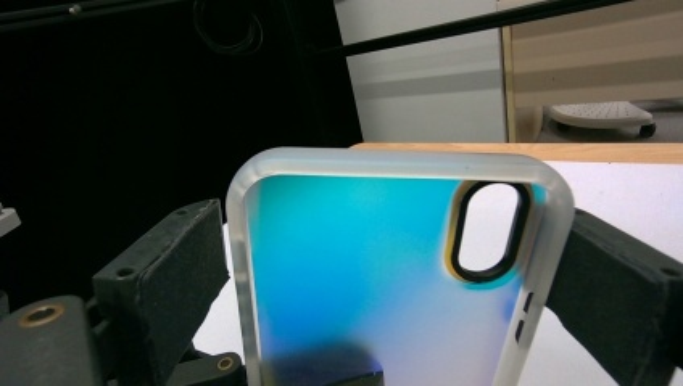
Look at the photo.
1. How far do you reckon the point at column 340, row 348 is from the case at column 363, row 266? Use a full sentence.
A string stretched from the point at column 340, row 348 to the case at column 363, row 266 would measure 1.1 inches.
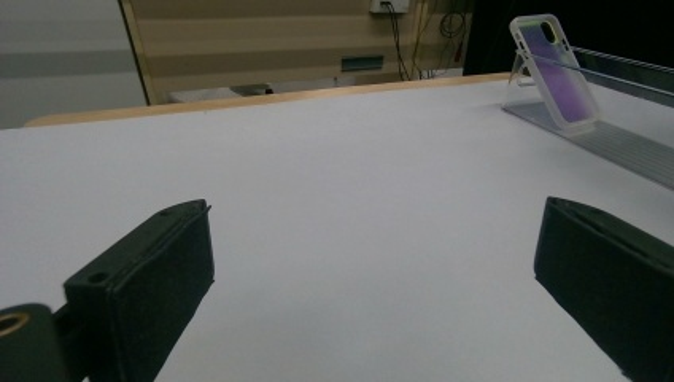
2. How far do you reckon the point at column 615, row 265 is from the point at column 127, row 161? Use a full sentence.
A string stretched from the point at column 615, row 265 to the point at column 127, row 161 would measure 13.1 inches.
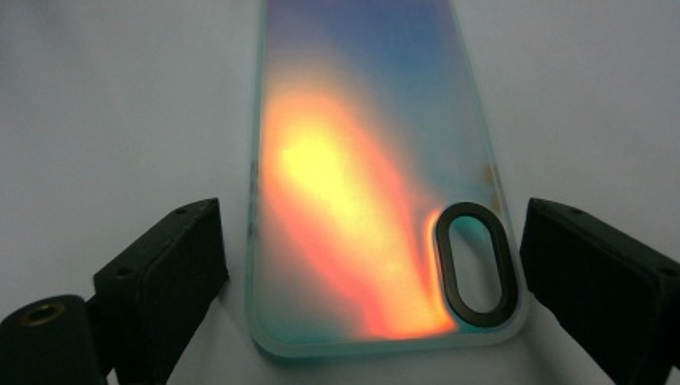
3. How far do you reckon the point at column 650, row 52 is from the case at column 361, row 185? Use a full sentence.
A string stretched from the point at column 650, row 52 to the case at column 361, row 185 would measure 5.3 inches.
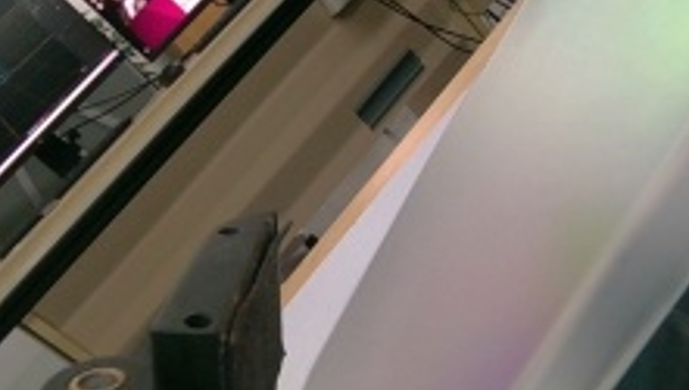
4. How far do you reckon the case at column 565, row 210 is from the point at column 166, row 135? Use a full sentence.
A string stretched from the case at column 565, row 210 to the point at column 166, row 135 would measure 42.8 inches.
